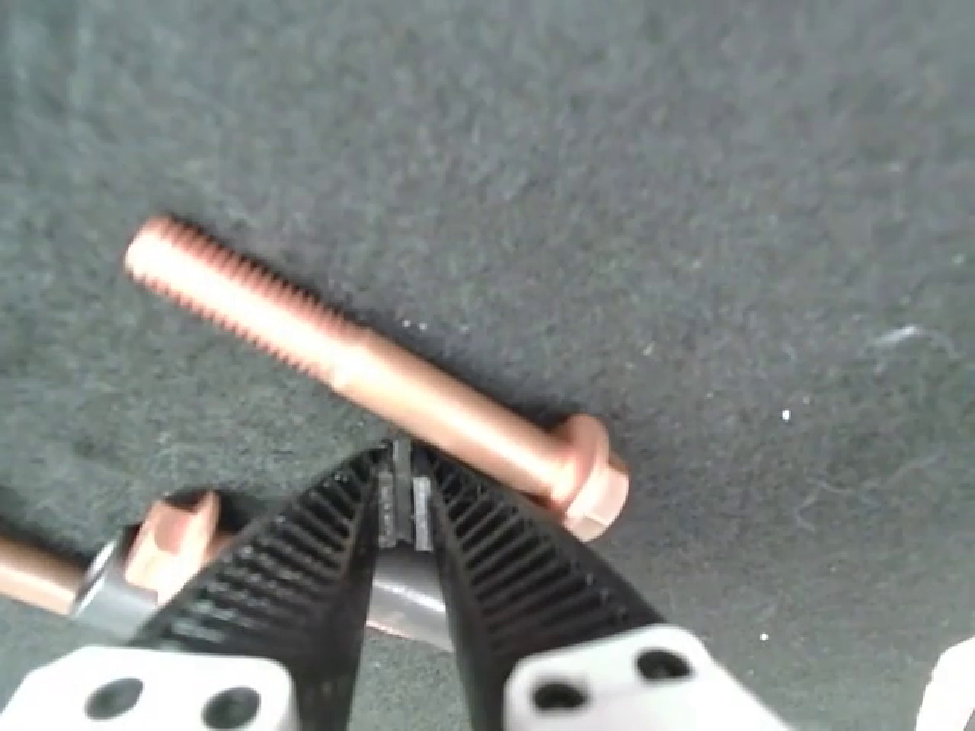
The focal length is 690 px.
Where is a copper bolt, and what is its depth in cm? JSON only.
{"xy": [366, 373], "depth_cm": 11.8}
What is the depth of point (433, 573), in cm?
14.2
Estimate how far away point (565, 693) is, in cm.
7.3
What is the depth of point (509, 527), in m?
0.10
